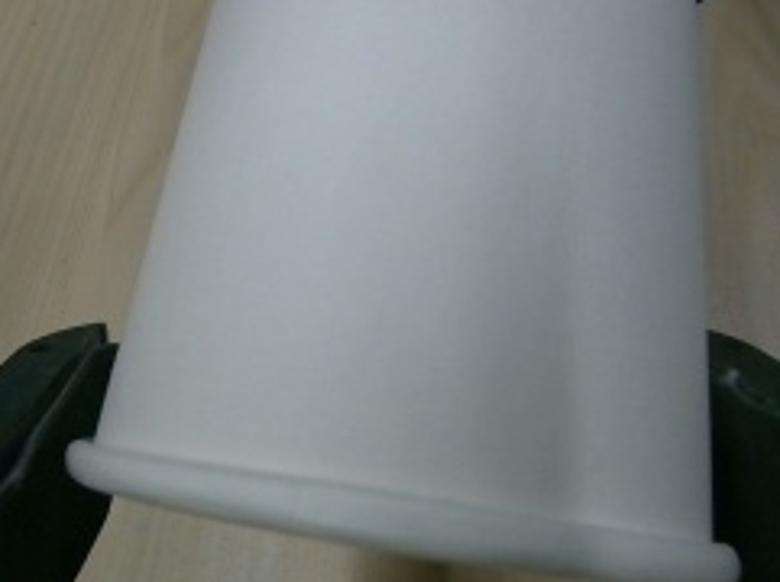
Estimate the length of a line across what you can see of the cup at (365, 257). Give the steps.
True size ≈ 5.9 cm
Edges: (147, 257), (703, 257)
Size in the image = 703 - 147 = 556 px
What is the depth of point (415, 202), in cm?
6.4
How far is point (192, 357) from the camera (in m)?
0.07
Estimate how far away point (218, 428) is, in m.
0.06
